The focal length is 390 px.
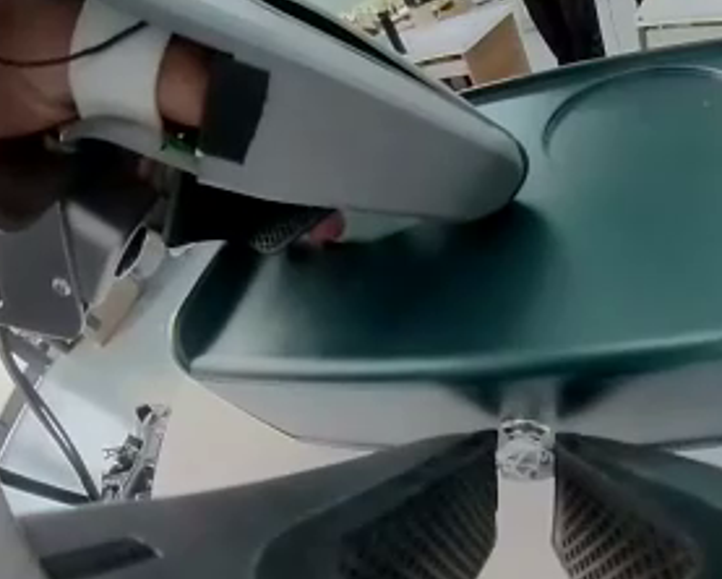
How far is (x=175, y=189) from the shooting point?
5.20 inches

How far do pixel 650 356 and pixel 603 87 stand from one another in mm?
114

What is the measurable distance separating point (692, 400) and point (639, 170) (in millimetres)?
66

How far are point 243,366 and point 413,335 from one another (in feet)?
0.210

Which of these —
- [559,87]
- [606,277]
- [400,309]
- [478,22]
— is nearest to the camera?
[606,277]

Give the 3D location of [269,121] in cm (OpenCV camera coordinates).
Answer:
(-1.9, -3.1, 7.5)

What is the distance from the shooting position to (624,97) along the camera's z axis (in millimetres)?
109

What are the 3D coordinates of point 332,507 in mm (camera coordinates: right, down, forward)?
(-8, 41, 75)

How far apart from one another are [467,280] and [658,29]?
1041 millimetres

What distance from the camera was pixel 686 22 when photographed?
564 mm

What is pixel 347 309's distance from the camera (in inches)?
4.86

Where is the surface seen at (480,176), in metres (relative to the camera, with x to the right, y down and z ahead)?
(0.028, -0.028, 0.092)

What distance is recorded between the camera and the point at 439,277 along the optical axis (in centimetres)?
10.9

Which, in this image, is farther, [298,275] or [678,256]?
[298,275]

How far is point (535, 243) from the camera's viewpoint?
9.6cm

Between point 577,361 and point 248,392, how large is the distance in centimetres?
11.1

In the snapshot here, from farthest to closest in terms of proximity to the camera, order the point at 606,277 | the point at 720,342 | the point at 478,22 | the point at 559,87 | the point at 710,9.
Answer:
the point at 478,22 > the point at 710,9 > the point at 559,87 > the point at 606,277 > the point at 720,342

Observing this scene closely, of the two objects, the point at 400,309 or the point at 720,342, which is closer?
the point at 720,342

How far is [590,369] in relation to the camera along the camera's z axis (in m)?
0.072

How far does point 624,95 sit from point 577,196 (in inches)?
2.26

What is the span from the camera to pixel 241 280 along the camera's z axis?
16.9 cm

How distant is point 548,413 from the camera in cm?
10.1

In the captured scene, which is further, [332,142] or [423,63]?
[423,63]
